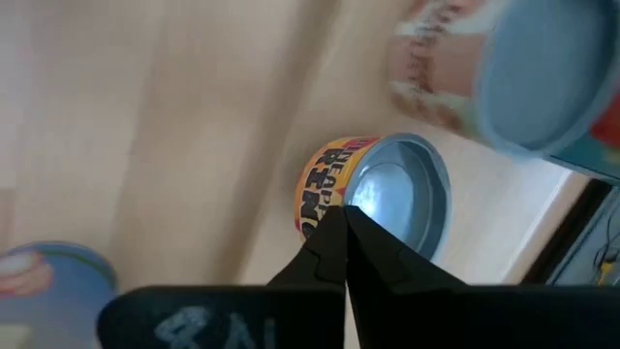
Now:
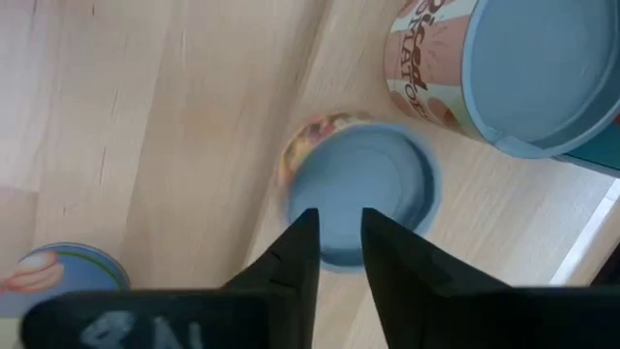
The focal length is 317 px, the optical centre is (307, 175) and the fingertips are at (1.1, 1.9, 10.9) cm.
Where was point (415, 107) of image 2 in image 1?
[419, 108]
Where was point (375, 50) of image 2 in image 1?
[377, 50]
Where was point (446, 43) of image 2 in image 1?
[460, 55]
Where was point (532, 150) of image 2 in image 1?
[524, 152]
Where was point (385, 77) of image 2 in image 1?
[387, 76]
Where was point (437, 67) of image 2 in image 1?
[448, 76]
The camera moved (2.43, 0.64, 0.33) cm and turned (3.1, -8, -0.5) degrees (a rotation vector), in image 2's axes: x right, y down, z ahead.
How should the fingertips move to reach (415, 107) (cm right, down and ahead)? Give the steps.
In image 1: (419, 108)
Lens distortion: small
Without the rotation = (419, 108) rotated by (-3.1, 8, 0.5) degrees = (471, 123)
Parallax in x = 471 - 415 = 56 px
Pixels from centre = 471 - 307 = 164 px
Depth = (focal length * move right - pixels from centre * move ahead) / parallax = (317 * 2.43 - 164 * 0.33) / 56 = (770.31 - 54.12) / 56 = 716.19 / 56 = 12.8 cm
Right of the camera = (x - centre x) * depth / focal length = (415 - 307) * 12.8 / 317 = 4.4 cm
Down from the camera = (y - centre y) * depth / focal length = (107 - 175) * 12.8 / 317 = -2.7 cm
Offset = (right, down, depth) - fingertips = (4.4, -2.7, 12.8) - (1.1, 1.9, 10.9) = (3.3, -4.6, 1.9) cm
Would the fingertips close on that exact spot? no
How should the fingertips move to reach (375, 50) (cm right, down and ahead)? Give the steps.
In image 1: (377, 50)
Lens distortion: small
Without the rotation = (377, 50) rotated by (-3.1, 8, 0.5) degrees = (424, 66)
Parallax in x = 424 - 375 = 49 px
Pixels from centre = 424 - 307 = 117 px
Depth = (focal length * move right - pixels from centre * move ahead) / parallax = (317 * 2.43 - 117 * 0.33) / 49 = (770.31 - 38.61) / 49 = 731.7 / 49 = 14.9 cm
Right of the camera = (x - centre x) * depth / focal length = (375 - 307) * 14.9 / 317 = 3.2 cm
Down from the camera = (y - centre y) * depth / focal length = (50 - 175) * 14.9 / 317 = -5.9 cm
Offset = (right, down, depth) - fingertips = (3.2, -5.9, 14.9) - (1.1, 1.9, 10.9) = (2.1, -7.8, 4.0) cm
Would the fingertips close on that exact spot? no
